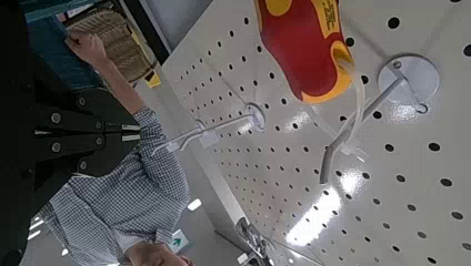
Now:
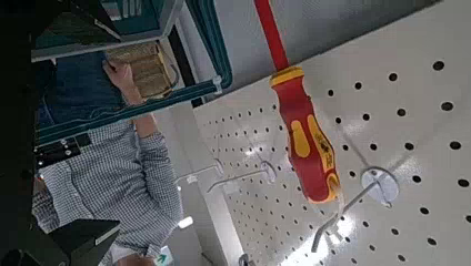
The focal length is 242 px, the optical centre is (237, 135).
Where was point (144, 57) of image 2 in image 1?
[117, 39]
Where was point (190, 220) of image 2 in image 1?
[198, 201]
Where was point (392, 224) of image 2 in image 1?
[429, 138]
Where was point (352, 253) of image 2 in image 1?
[374, 192]
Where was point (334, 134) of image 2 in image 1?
hidden
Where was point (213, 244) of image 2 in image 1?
[225, 220]
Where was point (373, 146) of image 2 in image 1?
[393, 22]
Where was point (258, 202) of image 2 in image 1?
[251, 158]
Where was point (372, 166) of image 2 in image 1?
[394, 56]
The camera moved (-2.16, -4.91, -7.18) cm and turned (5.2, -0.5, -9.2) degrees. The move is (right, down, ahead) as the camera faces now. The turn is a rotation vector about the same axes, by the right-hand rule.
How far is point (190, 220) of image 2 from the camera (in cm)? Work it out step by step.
In image 1: (198, 201)
Lens distortion: small
Without the rotation = (198, 201) rotated by (-5.2, 0.5, 9.2) degrees = (187, 218)
Disparity in x = 187 - 190 = -3 px, too small to triangulate
Depth ≈ 293.0 cm
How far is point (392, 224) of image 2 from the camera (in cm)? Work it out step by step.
In image 1: (429, 138)
Lens distortion: small
Without the rotation = (429, 138) rotated by (-5.2, 0.5, 9.2) degrees = (430, 192)
Disparity in x = 430 - 392 = 38 px
Pixels from centre = 430 - 237 = 193 px
Depth = (focal length · move right - pixels from centre · move ahead) / disparity = (242 · (-2.16) - 193 · (-7.18)) / 38 = (-522.72 - (-1385.74)) / 38 = 863.02 / 38 = 22.7 cm
